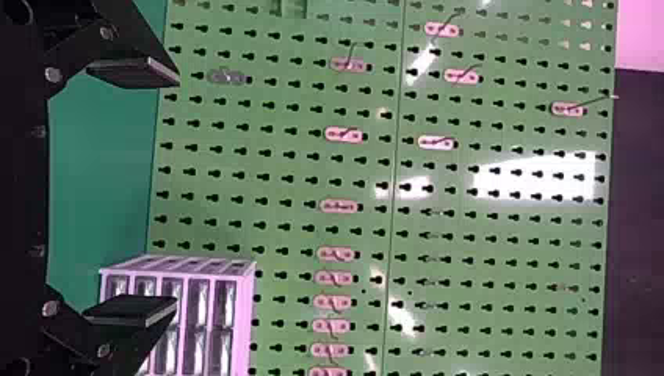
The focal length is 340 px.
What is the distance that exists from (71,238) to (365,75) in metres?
0.58

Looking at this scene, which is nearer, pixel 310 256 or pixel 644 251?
pixel 310 256

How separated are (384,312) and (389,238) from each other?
15.3 cm

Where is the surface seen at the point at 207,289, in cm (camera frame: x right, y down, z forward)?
(-19.3, 15.4, 52.7)

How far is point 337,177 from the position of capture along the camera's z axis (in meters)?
0.70

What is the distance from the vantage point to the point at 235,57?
689 mm

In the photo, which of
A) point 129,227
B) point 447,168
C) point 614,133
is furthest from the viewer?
point 614,133

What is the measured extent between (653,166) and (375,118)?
0.71 meters

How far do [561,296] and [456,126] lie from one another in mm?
438

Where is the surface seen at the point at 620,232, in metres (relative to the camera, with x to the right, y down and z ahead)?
(0.703, 0.103, 0.812)

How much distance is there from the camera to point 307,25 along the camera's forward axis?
70.2 cm

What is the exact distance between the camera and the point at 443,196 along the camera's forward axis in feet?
2.34

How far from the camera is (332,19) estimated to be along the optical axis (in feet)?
2.32

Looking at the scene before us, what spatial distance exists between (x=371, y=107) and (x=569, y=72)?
454 millimetres

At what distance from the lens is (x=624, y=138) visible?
807mm

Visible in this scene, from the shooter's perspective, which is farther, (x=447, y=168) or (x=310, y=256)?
(x=447, y=168)

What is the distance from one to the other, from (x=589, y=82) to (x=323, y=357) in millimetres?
834

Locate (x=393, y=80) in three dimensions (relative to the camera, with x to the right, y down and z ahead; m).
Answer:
(0.133, -0.232, 0.713)

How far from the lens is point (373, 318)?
0.70m

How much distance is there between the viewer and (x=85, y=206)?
0.48 meters

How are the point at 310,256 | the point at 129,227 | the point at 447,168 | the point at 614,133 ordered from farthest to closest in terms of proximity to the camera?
the point at 614,133
the point at 447,168
the point at 310,256
the point at 129,227

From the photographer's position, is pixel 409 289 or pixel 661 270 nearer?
pixel 409 289

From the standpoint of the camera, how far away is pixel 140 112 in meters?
0.61
